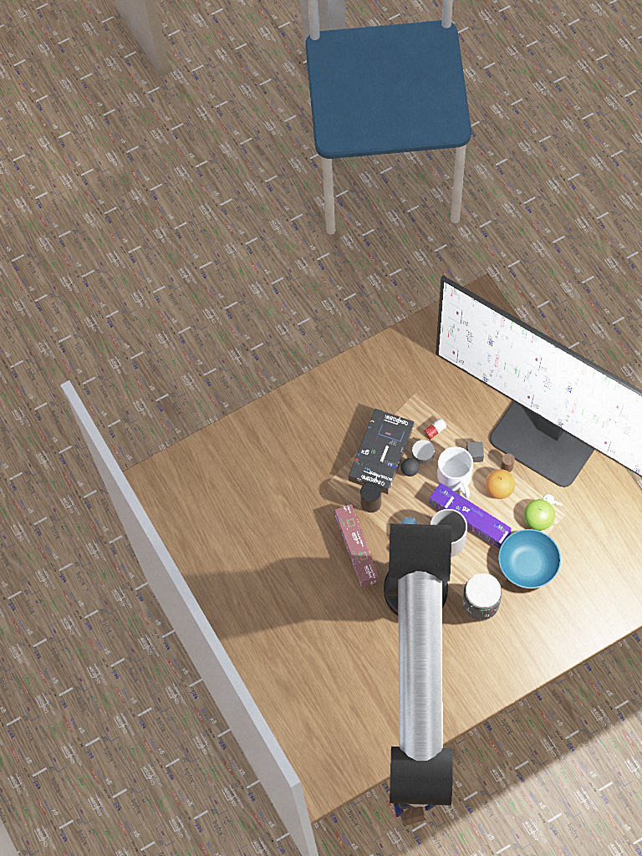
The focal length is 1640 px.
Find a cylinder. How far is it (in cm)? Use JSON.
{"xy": [370, 496], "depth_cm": 370.4}
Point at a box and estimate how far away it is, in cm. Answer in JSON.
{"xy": [356, 546], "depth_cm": 369.9}
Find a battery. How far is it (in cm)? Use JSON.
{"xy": [435, 429], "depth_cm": 381.9}
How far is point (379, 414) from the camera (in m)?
3.826
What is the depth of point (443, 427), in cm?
382.7
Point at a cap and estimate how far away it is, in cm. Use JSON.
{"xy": [423, 451], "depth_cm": 379.9}
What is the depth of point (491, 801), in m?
4.326
